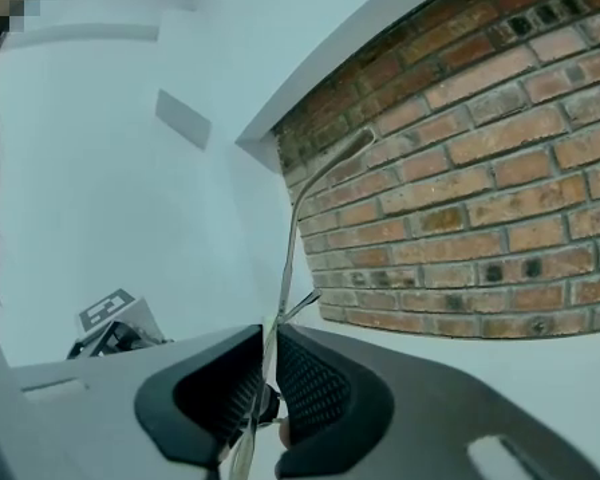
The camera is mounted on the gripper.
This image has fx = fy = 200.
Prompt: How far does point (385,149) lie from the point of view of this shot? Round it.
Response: 17 inches.

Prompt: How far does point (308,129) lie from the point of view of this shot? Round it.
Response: 22 inches.

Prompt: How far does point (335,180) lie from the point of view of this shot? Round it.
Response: 21 inches.

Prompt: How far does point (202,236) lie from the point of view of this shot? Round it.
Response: 22 inches.

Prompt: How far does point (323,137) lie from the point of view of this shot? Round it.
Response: 21 inches.

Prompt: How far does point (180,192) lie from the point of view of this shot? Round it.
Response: 21 inches.

